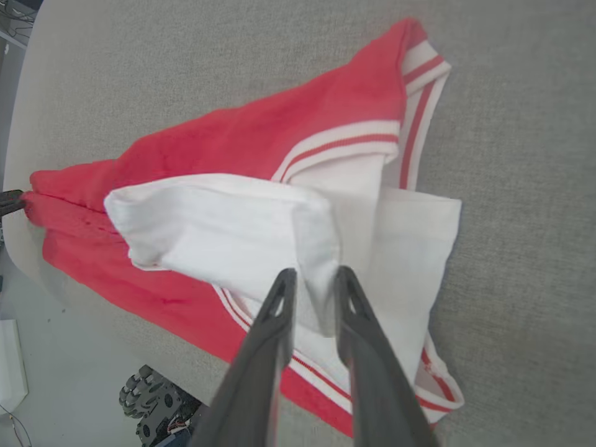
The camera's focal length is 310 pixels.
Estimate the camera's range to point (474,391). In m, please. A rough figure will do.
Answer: 0.12
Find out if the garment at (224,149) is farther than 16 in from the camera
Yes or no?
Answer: No
